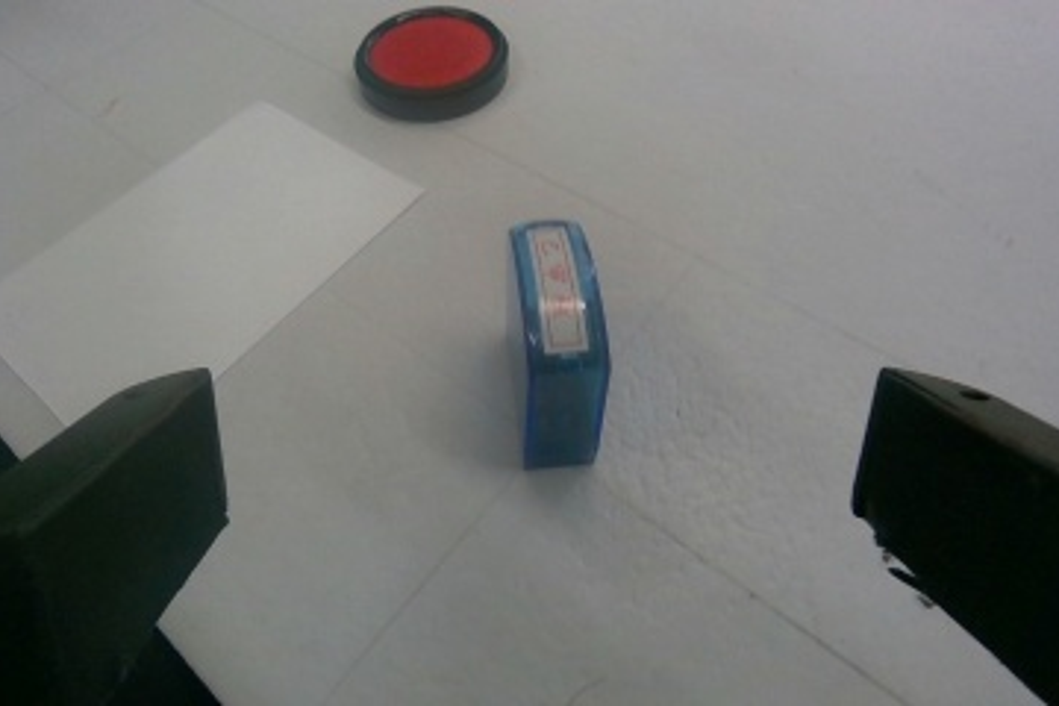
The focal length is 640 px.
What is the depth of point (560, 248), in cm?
16.0
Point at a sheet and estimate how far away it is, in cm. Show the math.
Pixel: (195, 257)
Opposite edges: (29, 383), (357, 154)
Apparent size = √((357 - 29)² + (383 - 154)²) = 400 px
Physical size ≈ 14.9 cm
Distance = focal length × physical size / apparent size = 640 × 14.9 / 400 = 23.8 cm
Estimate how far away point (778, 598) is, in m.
0.17
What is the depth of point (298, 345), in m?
0.22
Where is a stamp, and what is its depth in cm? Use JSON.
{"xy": [560, 342], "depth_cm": 14.6}
